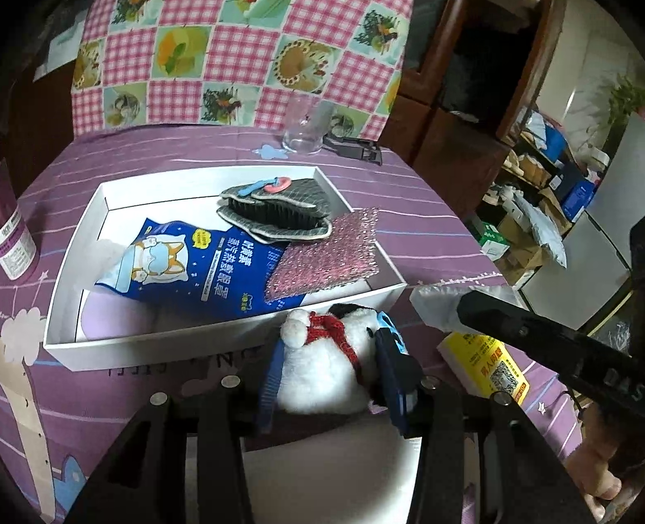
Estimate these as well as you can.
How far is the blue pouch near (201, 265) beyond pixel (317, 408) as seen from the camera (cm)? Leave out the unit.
7.6

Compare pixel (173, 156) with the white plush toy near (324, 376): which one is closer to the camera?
white plush toy near (324, 376)

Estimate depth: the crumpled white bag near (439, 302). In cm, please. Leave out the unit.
13.4

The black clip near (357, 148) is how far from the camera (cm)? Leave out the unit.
43.9

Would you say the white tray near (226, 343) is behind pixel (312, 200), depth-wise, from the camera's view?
no

